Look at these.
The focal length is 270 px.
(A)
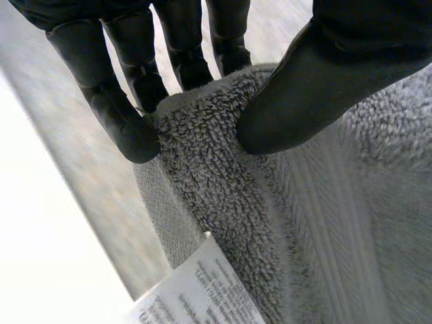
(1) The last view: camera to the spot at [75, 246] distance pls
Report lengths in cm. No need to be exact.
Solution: 69 cm
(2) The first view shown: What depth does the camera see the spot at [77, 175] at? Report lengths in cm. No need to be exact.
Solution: 74 cm
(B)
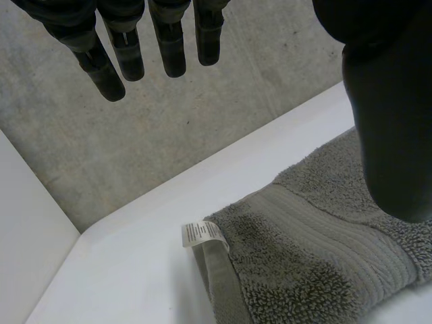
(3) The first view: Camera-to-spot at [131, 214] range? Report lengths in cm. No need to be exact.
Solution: 71 cm
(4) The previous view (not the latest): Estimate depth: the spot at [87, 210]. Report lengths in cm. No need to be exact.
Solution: 72 cm
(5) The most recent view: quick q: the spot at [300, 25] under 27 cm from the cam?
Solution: no
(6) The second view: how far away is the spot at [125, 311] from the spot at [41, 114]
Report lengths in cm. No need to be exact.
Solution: 49 cm
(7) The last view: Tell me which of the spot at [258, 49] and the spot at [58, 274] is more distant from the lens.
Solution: the spot at [258, 49]
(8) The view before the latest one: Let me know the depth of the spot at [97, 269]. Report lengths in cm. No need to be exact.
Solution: 68 cm
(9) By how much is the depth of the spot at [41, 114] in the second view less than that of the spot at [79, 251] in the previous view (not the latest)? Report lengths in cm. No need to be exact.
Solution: 11 cm
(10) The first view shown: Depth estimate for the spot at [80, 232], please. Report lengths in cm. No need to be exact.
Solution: 70 cm
